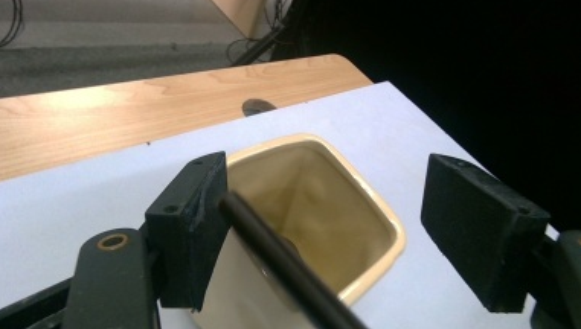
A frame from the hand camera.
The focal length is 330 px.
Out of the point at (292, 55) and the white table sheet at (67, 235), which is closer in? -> the white table sheet at (67, 235)
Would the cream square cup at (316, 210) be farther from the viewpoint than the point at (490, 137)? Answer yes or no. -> no
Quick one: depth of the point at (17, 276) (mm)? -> 189 mm
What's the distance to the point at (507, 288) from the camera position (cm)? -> 7.5 cm
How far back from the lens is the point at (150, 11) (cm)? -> 172.2 cm
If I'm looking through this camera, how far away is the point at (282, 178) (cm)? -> 20.3 cm
